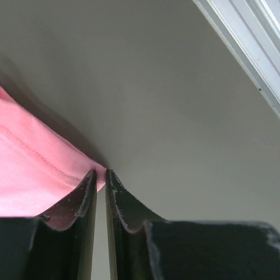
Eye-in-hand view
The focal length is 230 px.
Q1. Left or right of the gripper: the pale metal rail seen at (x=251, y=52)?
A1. My answer: right.

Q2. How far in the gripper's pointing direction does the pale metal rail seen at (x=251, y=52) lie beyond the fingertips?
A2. Looks like 1.7 inches.

